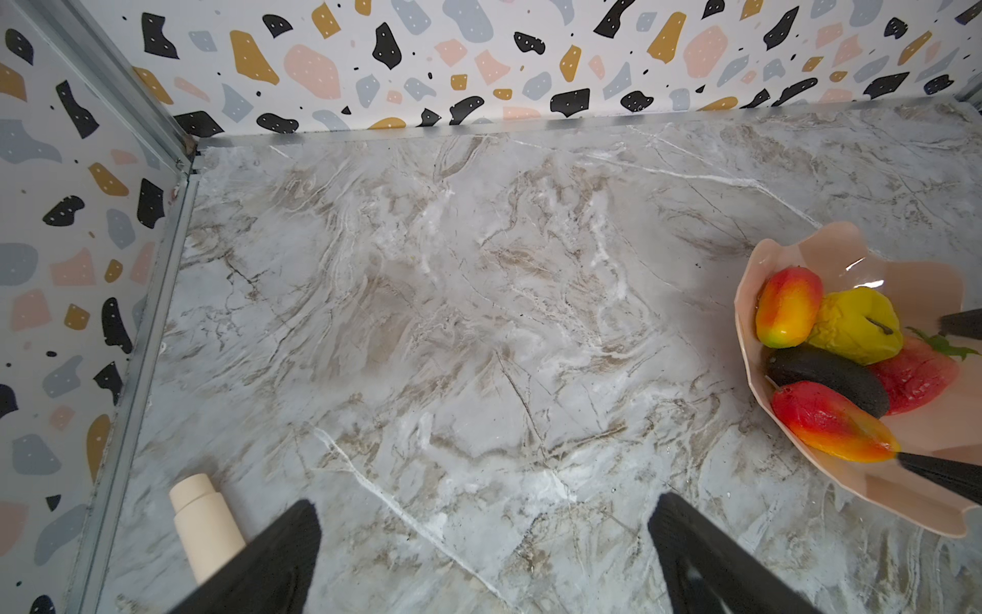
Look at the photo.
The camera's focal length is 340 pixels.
Which way to the bumpy yellow fruit seen at column 857, row 323 from the tool tip, left or right?
right
How far to the side of the end effector does the mango seen at column 789, row 301 lie? (in centimeters)
right 27.5
